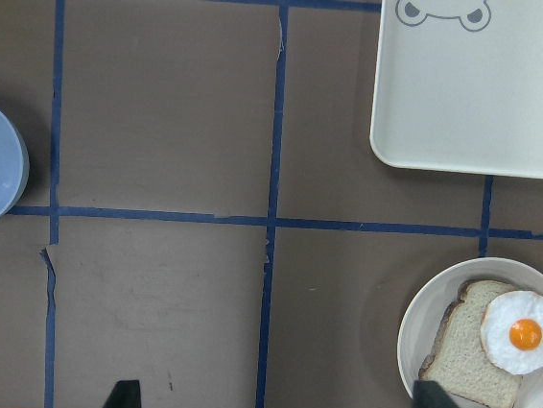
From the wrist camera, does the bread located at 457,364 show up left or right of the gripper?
Right
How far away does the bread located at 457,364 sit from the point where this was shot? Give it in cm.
Roughly 49.1 cm
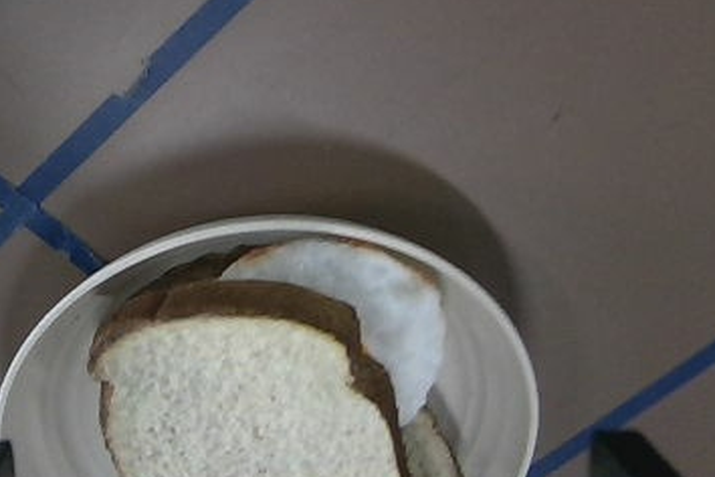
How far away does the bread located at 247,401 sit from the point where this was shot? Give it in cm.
Roughly 30.5 cm
